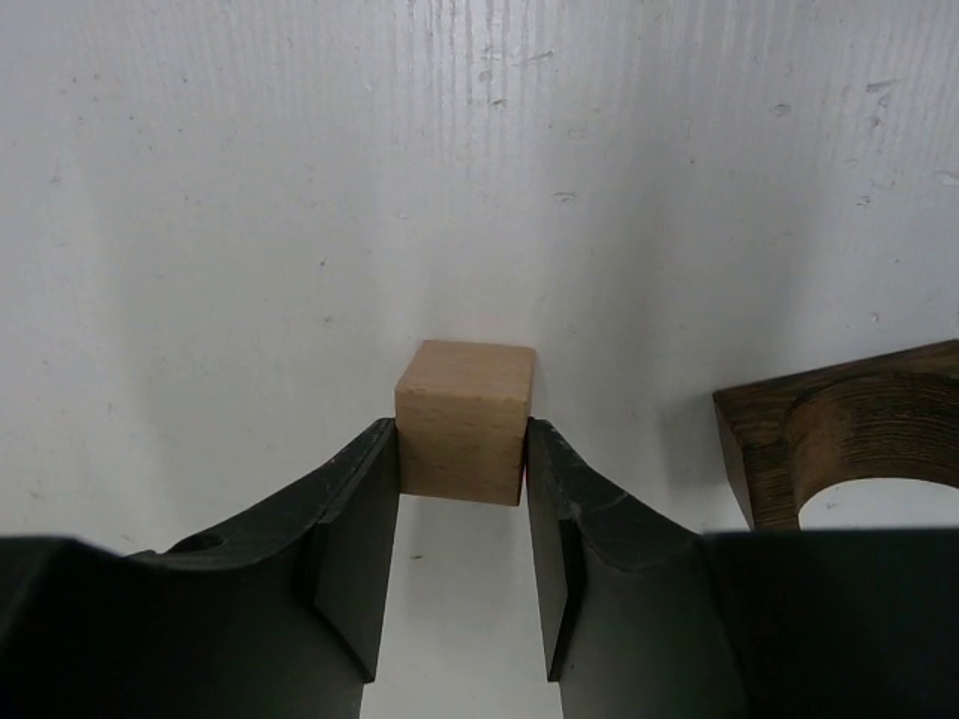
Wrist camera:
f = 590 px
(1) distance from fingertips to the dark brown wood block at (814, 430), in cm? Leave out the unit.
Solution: 8.6
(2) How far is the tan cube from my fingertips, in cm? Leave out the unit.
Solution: 2.0
